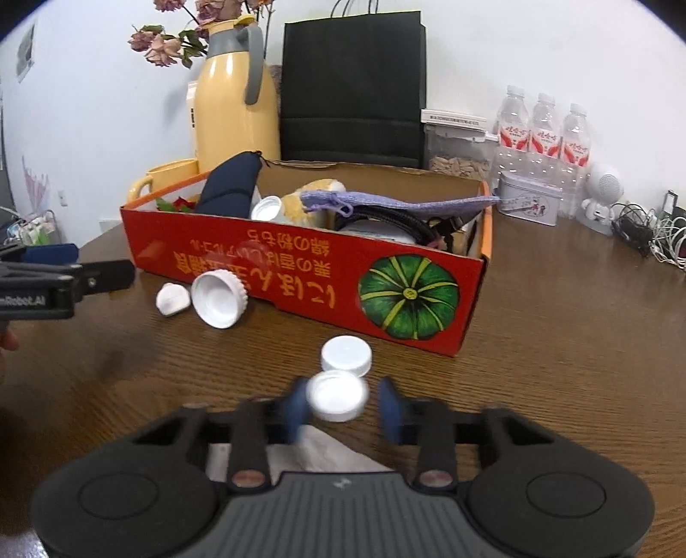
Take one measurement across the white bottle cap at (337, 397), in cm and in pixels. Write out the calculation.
Physical span ≈ 2.5 cm
Edge pixels: (337, 370), (337, 422)
Apparent span = 422 - 370 = 52 px
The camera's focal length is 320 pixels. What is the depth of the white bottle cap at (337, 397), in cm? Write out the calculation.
Distance from the camera = focal length · physical span / apparent span = 320 · 2.5 / 52 = 15.4 cm
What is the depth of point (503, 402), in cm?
16.5
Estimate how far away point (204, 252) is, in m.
0.23
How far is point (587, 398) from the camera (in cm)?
15.9
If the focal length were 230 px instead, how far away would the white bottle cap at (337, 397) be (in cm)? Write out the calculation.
Distance from the camera = focal length · physical span / apparent span = 230 · 2.5 / 52 = 11.1 cm
